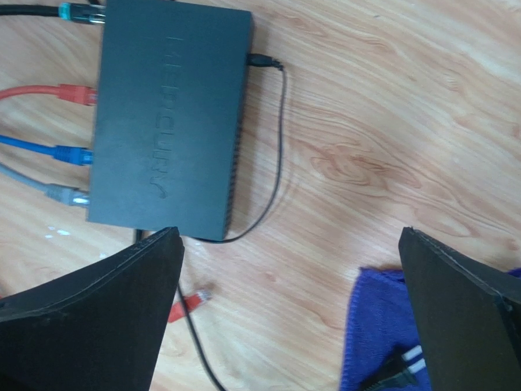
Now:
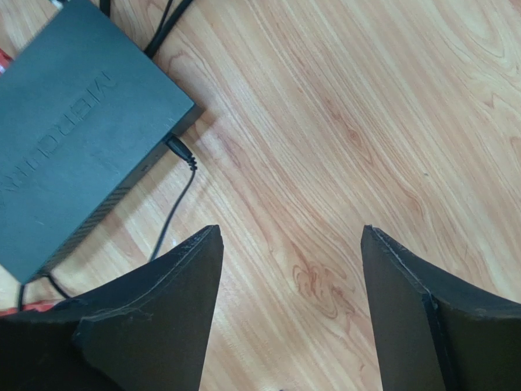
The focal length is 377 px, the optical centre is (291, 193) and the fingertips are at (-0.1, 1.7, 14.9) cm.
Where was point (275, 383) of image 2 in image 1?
[353, 263]
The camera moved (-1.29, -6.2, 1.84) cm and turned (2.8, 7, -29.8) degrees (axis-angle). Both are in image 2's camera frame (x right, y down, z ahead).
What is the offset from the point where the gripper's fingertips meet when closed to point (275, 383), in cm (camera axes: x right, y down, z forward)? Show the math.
Same point in image 1: (353, 263)
Lens distortion: small
Without the rotation = (353, 263) rotated by (-2.8, -7, 29.8) degrees = (261, 291)
Parallax in y = 291 − 383 = -92 px
Pixels from centre = 291 − 193 = 98 px
Depth = (focal length × move down − pixels from centre × move ahead) ÷ parallax = (377 × (-6.2) − 98 × 1.84) ÷ (-92) = (-2337.4 − 180.32) ÷ (-92) = -2517.72 ÷ (-92) = 27.4 cm
Right of the camera = (x − centre x) × depth ÷ focal length = (275 − 291) × 27.4 ÷ 377 = -1.2 cm
Down from the camera = (y − centre y) × depth ÷ focal length = (383 − 193) × 27.4 ÷ 377 = 13.8 cm
Offset = (right, down, depth) − fingertips = (-1.2, 13.8, 27.4) − (-0.1, 1.7, 14.9) = (-1.1, 12.1, 12.5) cm
Would closing now pinch that exact spot? no
